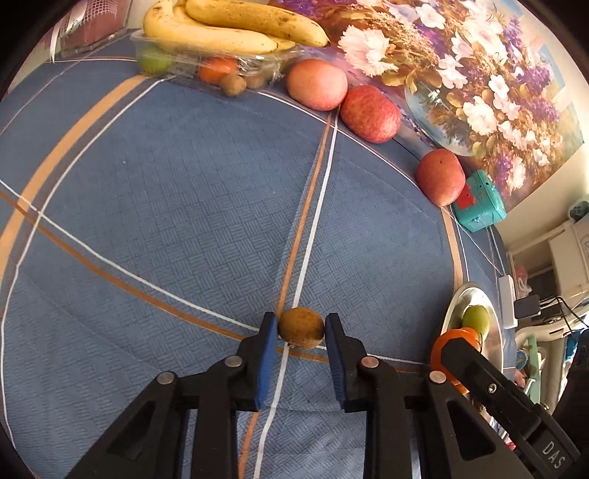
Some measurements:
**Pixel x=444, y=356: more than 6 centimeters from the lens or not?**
yes

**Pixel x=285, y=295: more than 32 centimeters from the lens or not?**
no

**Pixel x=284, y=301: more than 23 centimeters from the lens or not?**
no

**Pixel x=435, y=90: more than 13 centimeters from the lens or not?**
yes

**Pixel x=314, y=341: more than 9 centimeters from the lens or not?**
yes

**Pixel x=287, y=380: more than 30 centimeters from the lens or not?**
no

